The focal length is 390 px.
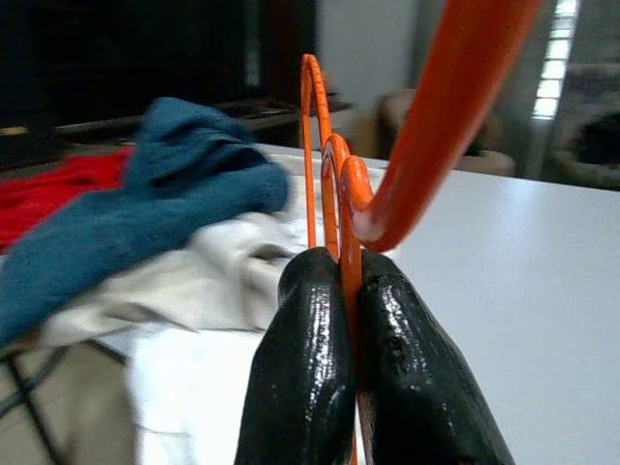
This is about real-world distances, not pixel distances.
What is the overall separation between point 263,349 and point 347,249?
2.4cm

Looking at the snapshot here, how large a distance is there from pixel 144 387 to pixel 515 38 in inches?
11.63

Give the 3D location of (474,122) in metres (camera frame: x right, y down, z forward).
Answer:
(0.028, -0.018, 0.068)

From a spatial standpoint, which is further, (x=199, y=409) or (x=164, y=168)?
(x=164, y=168)

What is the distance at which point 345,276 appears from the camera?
0.248ft

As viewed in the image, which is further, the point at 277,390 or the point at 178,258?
the point at 178,258

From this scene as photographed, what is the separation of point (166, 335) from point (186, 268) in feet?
0.281

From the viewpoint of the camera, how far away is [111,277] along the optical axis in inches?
14.80

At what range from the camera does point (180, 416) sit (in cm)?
25.4

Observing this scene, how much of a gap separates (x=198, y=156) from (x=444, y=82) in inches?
16.86

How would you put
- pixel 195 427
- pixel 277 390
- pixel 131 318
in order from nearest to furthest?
pixel 277 390
pixel 195 427
pixel 131 318

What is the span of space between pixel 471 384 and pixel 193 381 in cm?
25.3

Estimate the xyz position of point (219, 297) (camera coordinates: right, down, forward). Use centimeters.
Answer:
(-7.9, 6.2, 34.3)

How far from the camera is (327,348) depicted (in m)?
0.060

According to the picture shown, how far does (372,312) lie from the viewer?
0.222 feet

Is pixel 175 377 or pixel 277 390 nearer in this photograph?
pixel 277 390

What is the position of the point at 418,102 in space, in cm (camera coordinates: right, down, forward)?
(1.9, -2.2, 6.8)

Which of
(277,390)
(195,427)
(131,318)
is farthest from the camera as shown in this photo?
(131,318)

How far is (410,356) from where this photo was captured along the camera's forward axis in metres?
0.060

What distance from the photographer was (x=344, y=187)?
74mm

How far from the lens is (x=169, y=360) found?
292 mm

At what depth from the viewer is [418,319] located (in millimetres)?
65

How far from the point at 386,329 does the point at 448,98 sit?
0.040 meters
